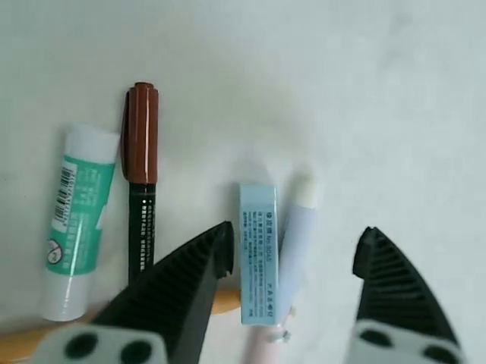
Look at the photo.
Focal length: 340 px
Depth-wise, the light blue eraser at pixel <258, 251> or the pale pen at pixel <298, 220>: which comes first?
the light blue eraser
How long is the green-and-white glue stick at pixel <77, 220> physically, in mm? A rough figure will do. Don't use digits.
eighty-four millimetres
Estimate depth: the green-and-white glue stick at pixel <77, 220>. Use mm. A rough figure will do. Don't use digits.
one hundred thirty-nine millimetres
